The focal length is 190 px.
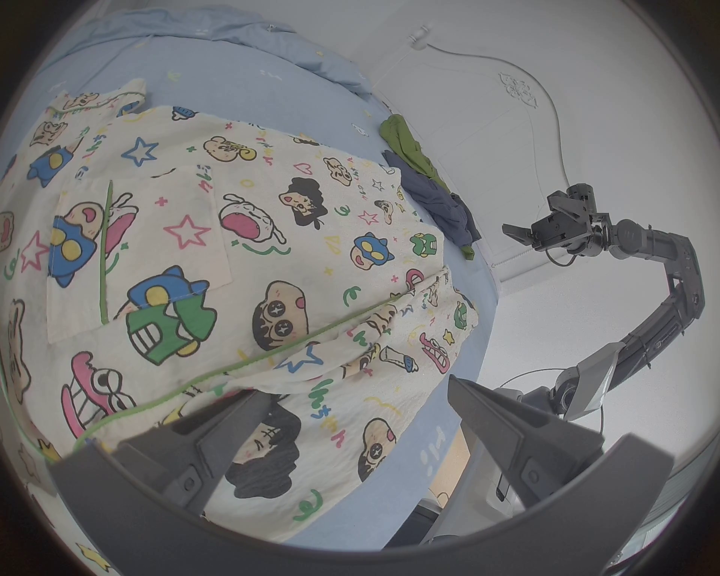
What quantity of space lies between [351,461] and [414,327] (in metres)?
0.130

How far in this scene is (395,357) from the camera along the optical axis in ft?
0.494

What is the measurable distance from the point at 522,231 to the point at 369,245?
0.278m

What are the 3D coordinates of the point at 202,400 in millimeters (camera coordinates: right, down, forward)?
(-66, 47, 61)

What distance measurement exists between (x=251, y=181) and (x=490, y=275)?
803 mm

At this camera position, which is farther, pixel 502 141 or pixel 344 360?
pixel 502 141

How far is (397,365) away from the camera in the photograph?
0.146m

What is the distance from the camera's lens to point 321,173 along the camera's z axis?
0.683 ft

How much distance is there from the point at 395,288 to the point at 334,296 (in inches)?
3.04

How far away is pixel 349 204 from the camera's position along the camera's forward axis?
217 millimetres

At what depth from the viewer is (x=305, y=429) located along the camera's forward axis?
3.48 inches

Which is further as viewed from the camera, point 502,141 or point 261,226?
point 502,141

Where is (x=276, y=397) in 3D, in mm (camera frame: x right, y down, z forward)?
(-44, 58, 90)

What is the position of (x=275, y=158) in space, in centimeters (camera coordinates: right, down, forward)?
(-8.6, -13.2, 16.7)

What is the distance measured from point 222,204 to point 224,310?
0.078 meters

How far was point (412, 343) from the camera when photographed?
181 millimetres

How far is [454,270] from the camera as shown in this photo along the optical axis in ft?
1.259

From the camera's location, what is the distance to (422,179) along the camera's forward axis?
1.440 feet

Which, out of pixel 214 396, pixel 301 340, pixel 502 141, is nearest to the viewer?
pixel 214 396

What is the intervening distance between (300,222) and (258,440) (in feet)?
0.509

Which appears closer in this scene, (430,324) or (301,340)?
(301,340)

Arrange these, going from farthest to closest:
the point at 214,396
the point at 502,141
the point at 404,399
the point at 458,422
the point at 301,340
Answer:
the point at 502,141
the point at 458,422
the point at 404,399
the point at 301,340
the point at 214,396

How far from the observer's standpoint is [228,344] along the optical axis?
8.9 cm
